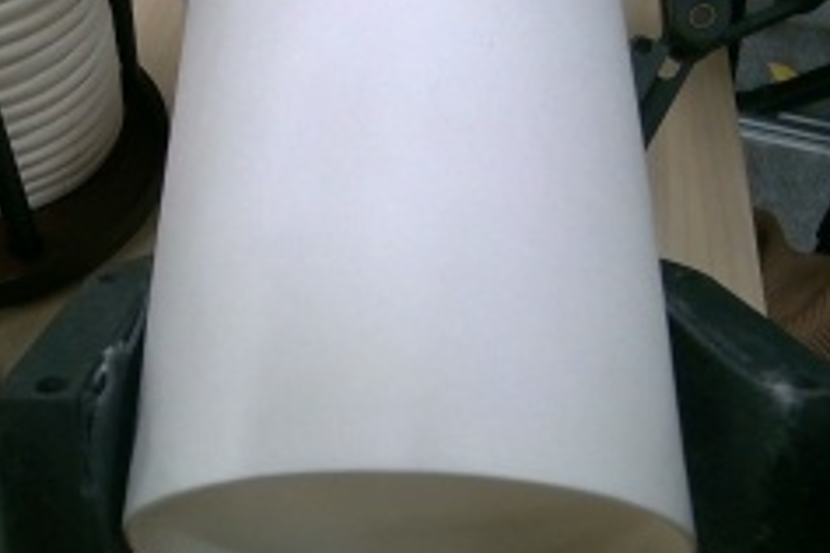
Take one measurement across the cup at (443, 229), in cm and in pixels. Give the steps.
Real size ≈ 4.8 cm
Edge pixels: (159, 229), (653, 229)
Apparent size = 653 - 159 = 494 px
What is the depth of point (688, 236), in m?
0.229
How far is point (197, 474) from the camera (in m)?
0.062
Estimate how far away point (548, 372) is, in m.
0.060
